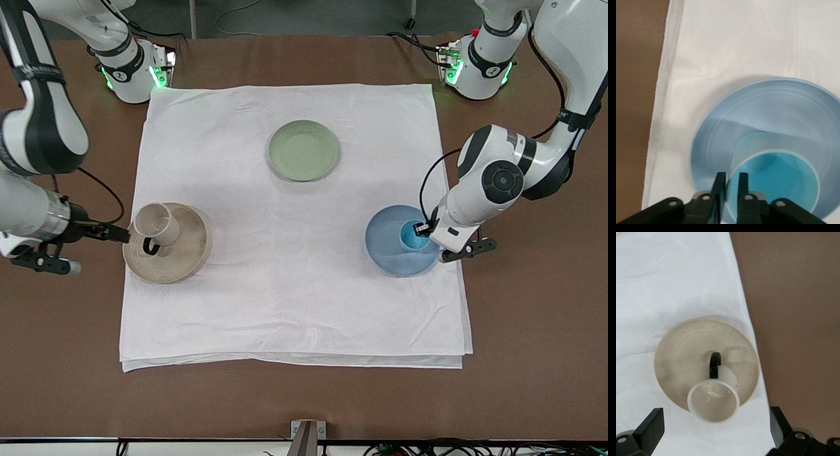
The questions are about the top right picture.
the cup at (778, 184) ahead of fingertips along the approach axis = 36 millimetres
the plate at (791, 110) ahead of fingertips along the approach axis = 64 millimetres
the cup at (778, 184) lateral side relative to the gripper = right
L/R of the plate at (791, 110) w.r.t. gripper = right
